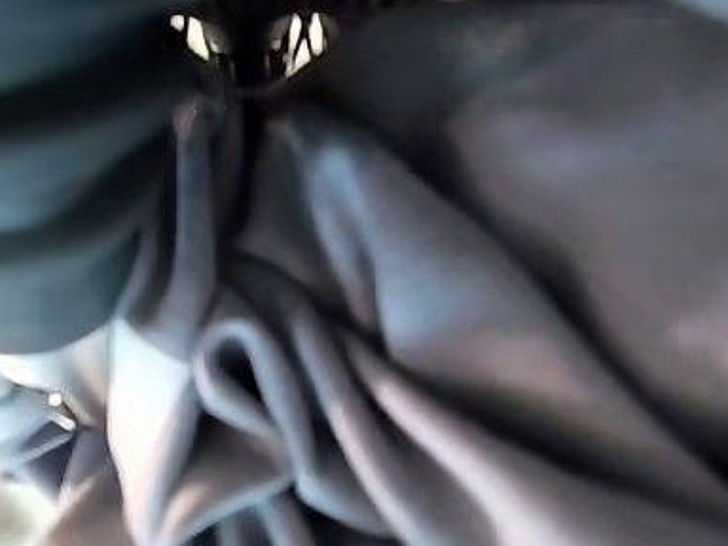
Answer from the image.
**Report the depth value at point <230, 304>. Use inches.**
2.9 inches.

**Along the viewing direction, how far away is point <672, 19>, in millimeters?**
94 millimeters.

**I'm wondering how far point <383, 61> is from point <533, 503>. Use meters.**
0.061 meters.

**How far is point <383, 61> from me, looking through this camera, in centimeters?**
8.8 centimeters.

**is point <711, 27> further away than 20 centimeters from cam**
No.

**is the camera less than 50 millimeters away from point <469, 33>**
No.

